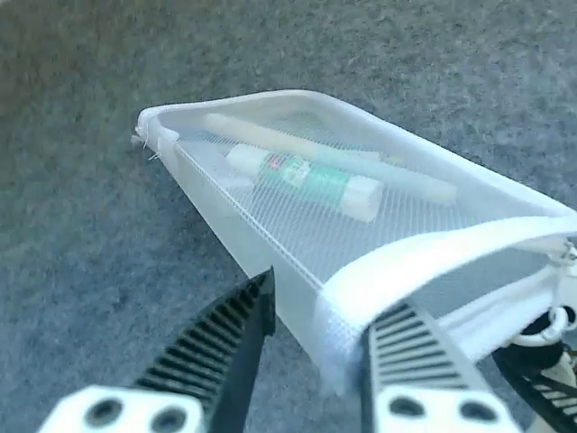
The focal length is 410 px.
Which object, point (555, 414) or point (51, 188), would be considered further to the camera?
point (51, 188)

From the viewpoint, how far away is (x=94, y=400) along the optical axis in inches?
3.01

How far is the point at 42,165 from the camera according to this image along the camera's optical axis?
1.045 ft

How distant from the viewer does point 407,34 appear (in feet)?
0.941

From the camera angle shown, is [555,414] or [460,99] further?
[460,99]

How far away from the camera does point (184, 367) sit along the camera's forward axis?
0.090 meters

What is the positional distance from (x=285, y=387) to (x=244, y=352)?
0.511 ft

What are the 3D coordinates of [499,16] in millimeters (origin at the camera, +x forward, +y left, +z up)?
(278, -146, 139)

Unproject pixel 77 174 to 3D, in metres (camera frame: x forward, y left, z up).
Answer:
(0.310, 0.159, 0.035)

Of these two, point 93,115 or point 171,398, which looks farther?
point 93,115

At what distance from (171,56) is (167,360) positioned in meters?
0.286

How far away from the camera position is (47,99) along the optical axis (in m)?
0.333

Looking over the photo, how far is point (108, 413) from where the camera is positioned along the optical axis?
7.4cm

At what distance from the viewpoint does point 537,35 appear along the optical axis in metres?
0.269

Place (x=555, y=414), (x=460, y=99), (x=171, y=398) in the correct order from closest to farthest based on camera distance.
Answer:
(x=171, y=398), (x=555, y=414), (x=460, y=99)

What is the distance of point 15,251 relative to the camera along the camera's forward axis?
30.4 centimetres

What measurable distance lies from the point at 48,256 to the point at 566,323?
312 mm

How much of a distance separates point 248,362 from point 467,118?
0.225m

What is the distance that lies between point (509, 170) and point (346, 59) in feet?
0.435

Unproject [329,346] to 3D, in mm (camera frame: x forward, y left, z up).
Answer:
(99, -11, -31)

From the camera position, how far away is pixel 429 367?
8.7cm

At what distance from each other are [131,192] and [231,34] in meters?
0.143

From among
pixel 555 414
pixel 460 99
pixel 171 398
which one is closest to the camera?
pixel 171 398
